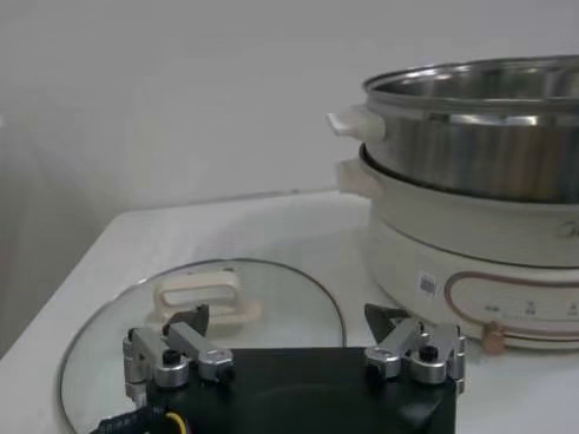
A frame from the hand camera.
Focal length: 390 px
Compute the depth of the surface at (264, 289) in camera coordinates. 462 mm
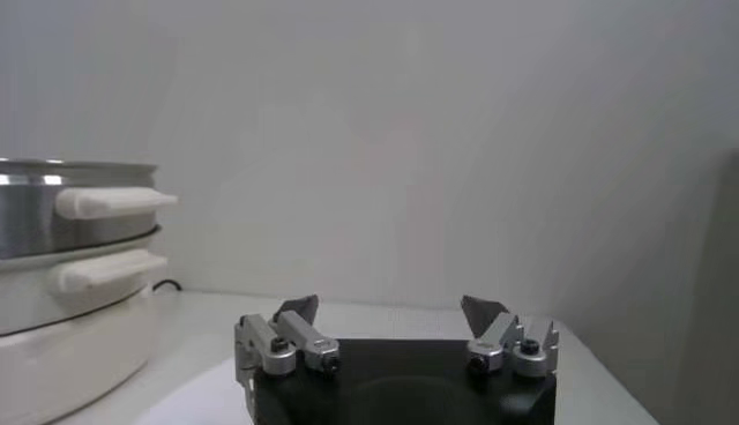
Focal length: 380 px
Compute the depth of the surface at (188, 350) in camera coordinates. 451 mm
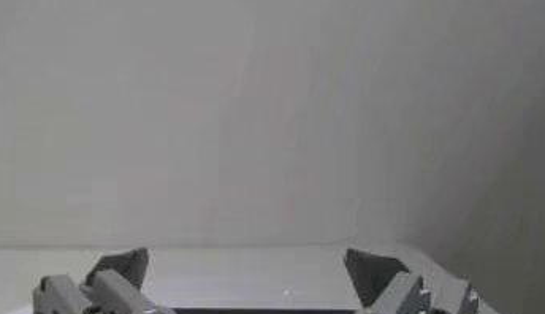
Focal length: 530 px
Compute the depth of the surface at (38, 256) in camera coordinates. 630 mm
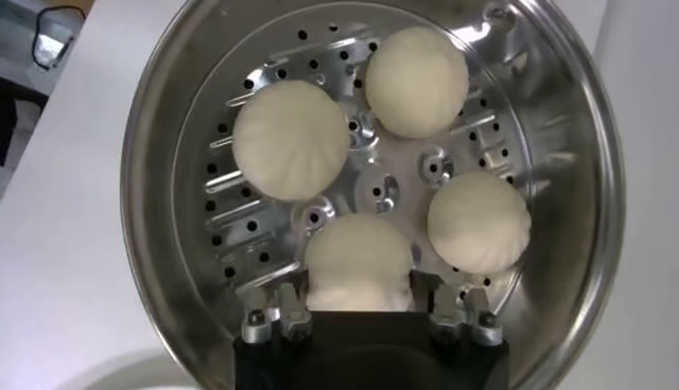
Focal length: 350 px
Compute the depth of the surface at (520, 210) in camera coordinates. 245 mm
